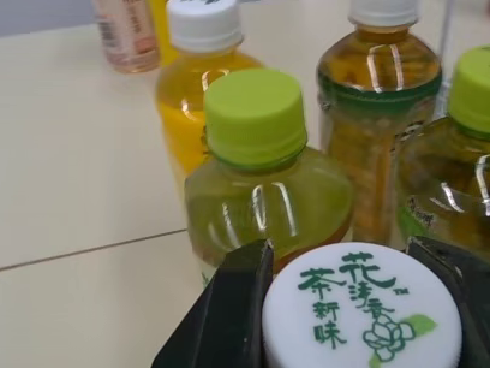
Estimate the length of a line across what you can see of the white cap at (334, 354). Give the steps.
Real size ≈ 2.7 cm
Endpoints: (266, 354), (459, 354)
Size in the image = 459 − 266 = 193 px
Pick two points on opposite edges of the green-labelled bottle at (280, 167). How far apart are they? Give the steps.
Real size ≈ 5.1 cm
Endpoints: (188, 179), (333, 161)
Size in the image = √((333 − 188)² + (179 − 161)²) = 146 px
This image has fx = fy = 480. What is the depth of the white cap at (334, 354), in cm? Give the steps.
Depth = focal length × real size / size in the image = 480 × 2.7 / 193 = 6.7 cm
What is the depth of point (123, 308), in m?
0.277
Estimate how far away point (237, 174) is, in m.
0.151
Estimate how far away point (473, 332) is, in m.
0.066
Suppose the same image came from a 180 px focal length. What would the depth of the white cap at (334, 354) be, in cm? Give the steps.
Depth = focal length × real size / size in the image = 180 × 2.7 / 193 = 2.5 cm
